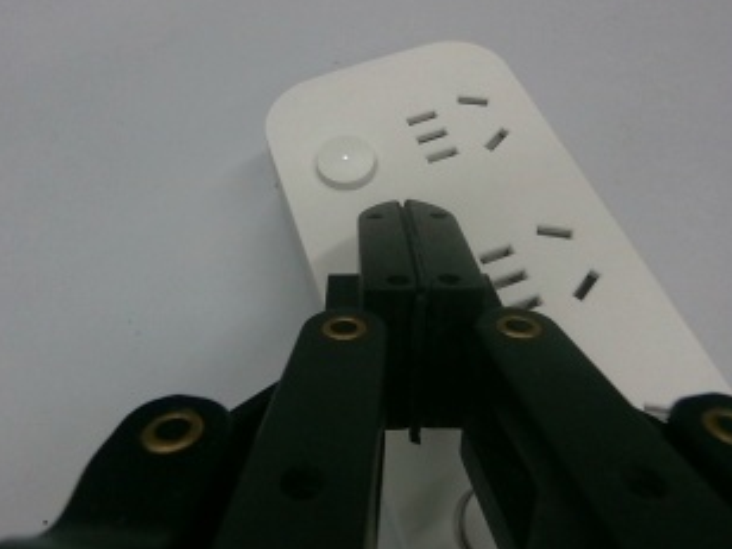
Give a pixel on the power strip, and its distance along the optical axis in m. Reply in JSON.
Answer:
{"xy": [528, 179], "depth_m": 0.122}

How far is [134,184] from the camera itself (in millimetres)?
167

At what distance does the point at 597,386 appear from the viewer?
0.064 meters

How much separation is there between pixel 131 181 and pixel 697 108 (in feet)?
0.615

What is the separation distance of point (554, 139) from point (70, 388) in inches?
5.58

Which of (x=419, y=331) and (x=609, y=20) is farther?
(x=609, y=20)

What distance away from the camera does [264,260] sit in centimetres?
15.2

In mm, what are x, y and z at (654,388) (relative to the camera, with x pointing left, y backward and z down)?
(-56, -99, 22)

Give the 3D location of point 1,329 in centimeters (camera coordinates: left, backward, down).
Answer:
(10.4, -14.7, 1.6)

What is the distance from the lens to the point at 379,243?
9.4 centimetres

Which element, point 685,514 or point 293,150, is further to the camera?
point 293,150

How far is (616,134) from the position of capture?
0.165m

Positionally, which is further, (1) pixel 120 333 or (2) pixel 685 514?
(1) pixel 120 333

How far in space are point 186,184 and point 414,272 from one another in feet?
0.355

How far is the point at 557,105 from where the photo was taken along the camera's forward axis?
6.79 inches

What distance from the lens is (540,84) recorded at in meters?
0.177

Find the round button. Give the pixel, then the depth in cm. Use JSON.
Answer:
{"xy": [348, 162], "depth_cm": 12.5}

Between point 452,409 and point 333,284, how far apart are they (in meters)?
0.029

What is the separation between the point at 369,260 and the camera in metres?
0.089
